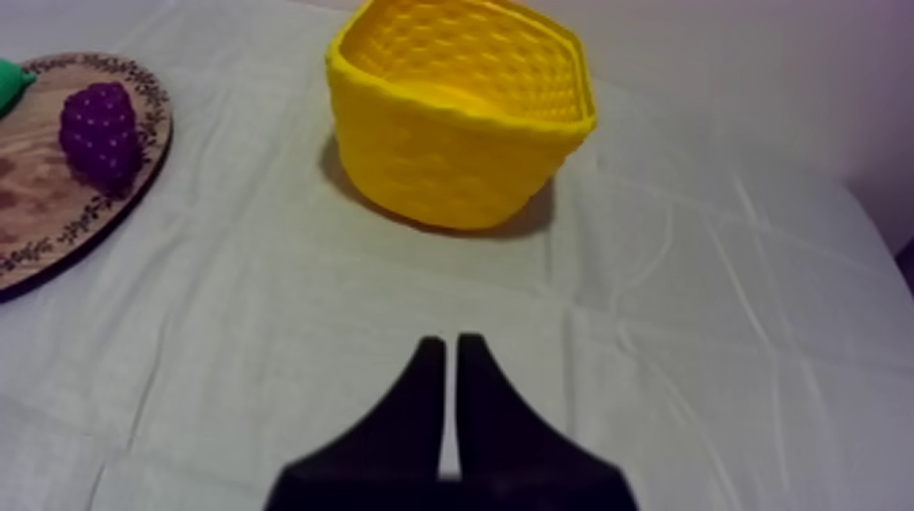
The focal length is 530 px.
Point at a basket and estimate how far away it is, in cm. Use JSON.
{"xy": [456, 116], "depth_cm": 29.2}
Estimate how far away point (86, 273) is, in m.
0.270
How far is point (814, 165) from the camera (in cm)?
68.4
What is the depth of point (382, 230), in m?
0.362
